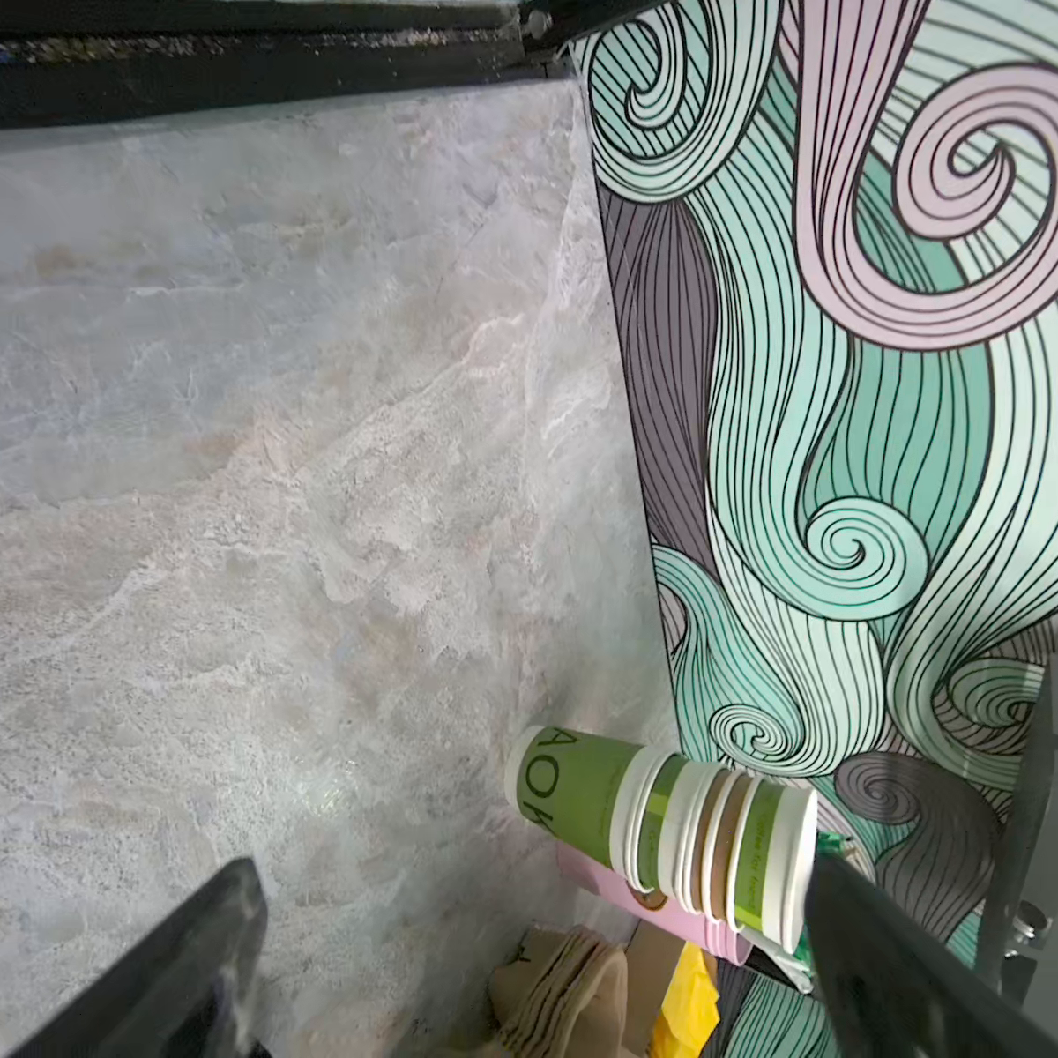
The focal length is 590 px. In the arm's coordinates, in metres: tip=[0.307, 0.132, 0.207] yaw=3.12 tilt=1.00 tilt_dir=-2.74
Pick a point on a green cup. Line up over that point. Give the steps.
Green cup: pixel (570, 769)
Spot straight below the gripper: (57, 659)
Error right in the picture ≈ 0.269 m
Error up in the picture ≈ -0.131 m
Picture right, in the arm's axes = (cos(yaw), sin(yaw)) = (cos(3.12), sin(3.12)) = (-1.000, 0.022)
Picture up, in the arm's axes = (-sin(yaw), cos(yaw)) = (-0.022, -1.000)
Move = error right × picture right + error up × picture up = 0.269 × (-1.000, 0.022) + (-0.131) × (-0.022, -1.000) = (-0.266, 0.137) m
New position = tip + move = (0.307, 0.132) + (-0.266, 0.137) = (0.041, 0.269) m
Length of the move = √((-0.266)² + 0.137²) = 0.299 m
Already lined up (within 0.02 m)? 0.299 ≥ 0.02, so no
